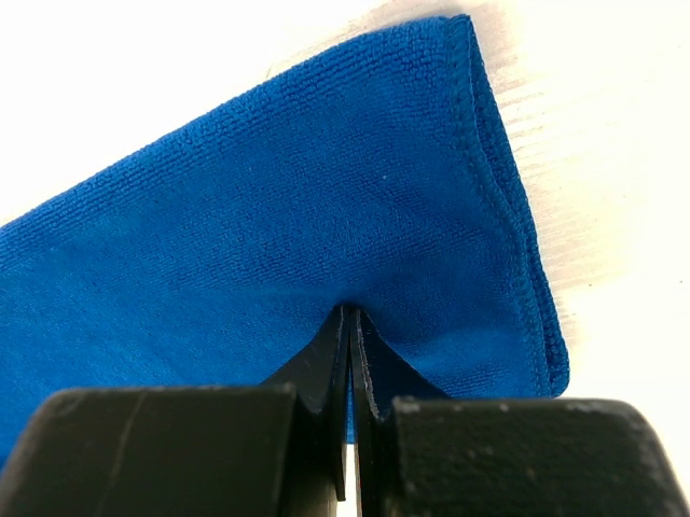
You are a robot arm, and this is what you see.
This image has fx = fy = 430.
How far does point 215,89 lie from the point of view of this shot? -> 114 millimeters
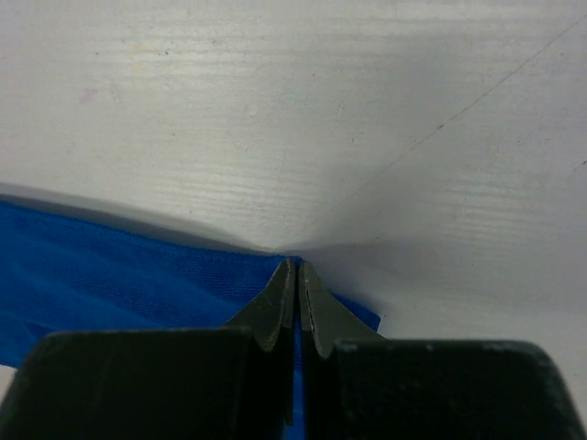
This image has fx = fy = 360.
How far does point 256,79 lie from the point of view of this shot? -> 140 millimeters
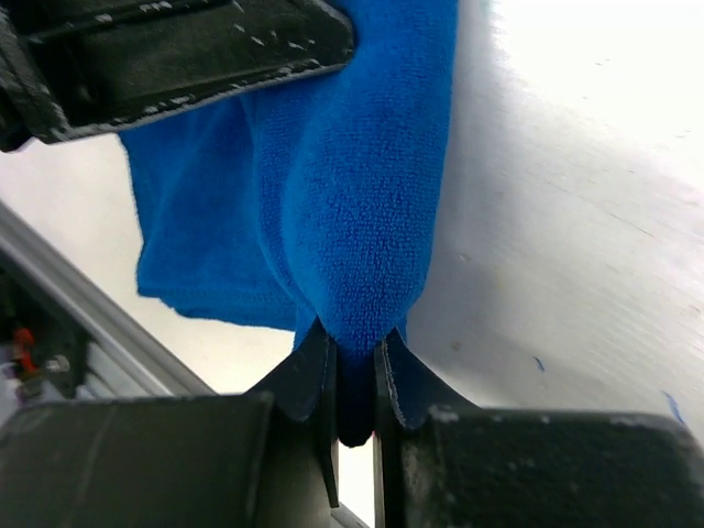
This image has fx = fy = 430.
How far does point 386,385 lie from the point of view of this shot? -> 86 millimeters
